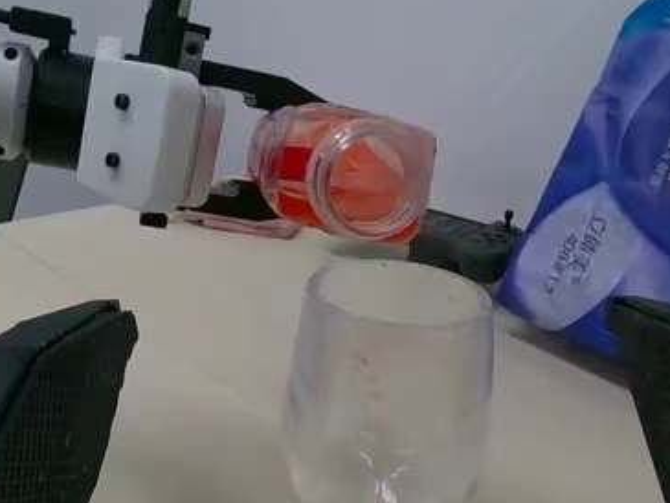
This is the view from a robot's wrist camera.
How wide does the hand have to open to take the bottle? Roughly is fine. 4cm.
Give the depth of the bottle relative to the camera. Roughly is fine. 24cm.
